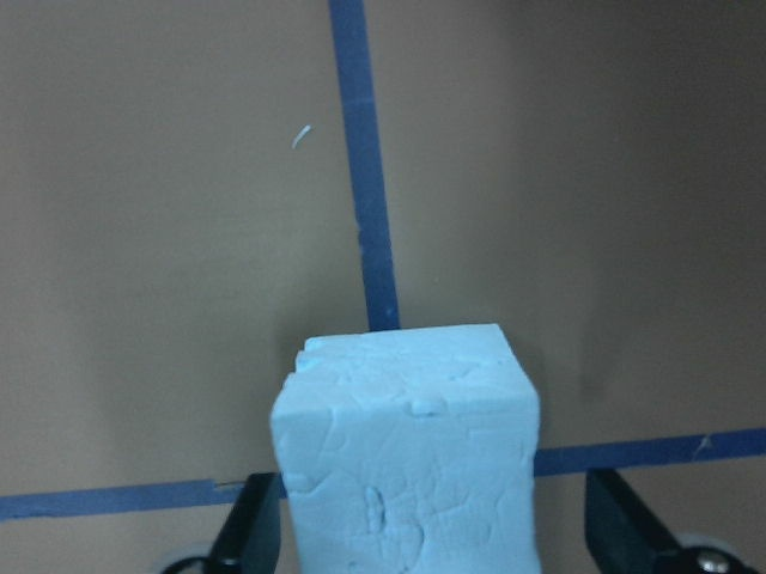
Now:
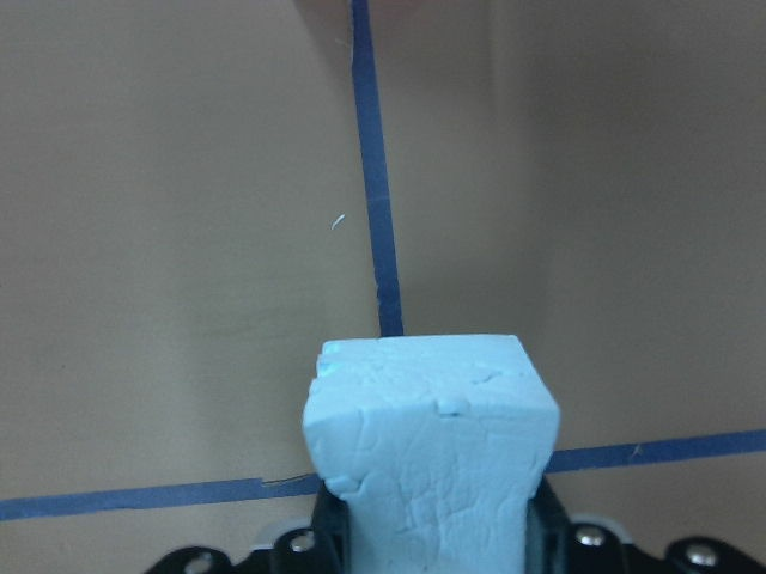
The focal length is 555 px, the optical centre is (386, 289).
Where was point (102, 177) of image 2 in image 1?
out of view
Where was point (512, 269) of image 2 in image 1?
[548, 203]
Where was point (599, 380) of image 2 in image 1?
[659, 354]
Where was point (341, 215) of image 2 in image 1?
[306, 127]
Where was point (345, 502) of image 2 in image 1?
moved
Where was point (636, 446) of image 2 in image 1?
[703, 438]
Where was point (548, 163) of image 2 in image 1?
[605, 47]
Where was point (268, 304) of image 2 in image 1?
[210, 254]
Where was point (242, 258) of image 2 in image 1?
[170, 191]
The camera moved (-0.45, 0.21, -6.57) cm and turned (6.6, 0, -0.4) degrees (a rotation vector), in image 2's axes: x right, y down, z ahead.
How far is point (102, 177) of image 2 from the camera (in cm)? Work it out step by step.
Same point in image 1: out of view, so can't triangulate
Depth by eye ≈ 23.6 cm
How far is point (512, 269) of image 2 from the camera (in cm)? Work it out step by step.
Same point in image 1: (548, 203)
Lens distortion: small
Without the rotation = (548, 203) rotated by (-6.6, 0, 0.4) degrees = (547, 269)
Shift in x = 547 - 512 = 35 px
Pixels from centre = 547 - 386 = 161 px
Depth = (focal length * move right - pixels from centre * move ahead) / shift = (555 * (-0.45) - 161 * (-6.57)) / 35 = (-249.75 - (-1057.77)) / 35 = 808.02 / 35 = 23.1 cm
